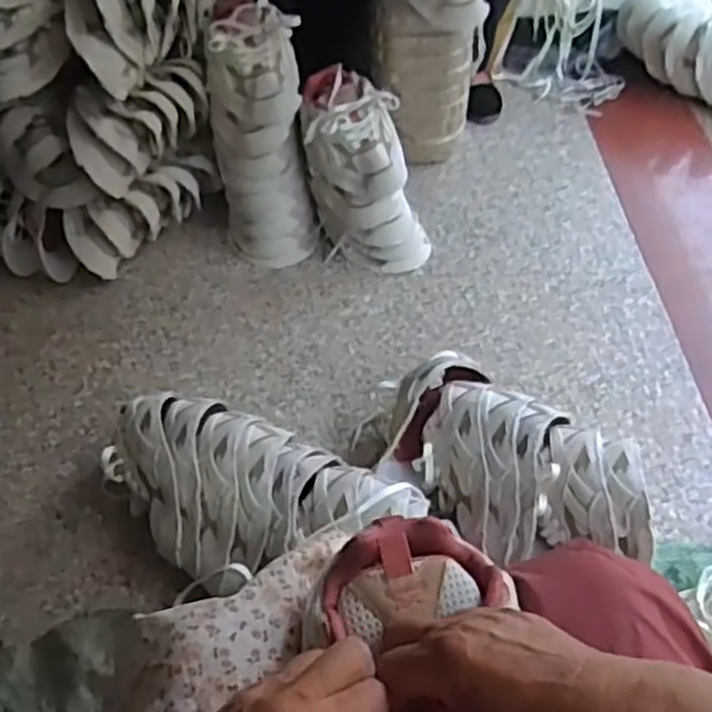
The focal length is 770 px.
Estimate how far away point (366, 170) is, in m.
1.18
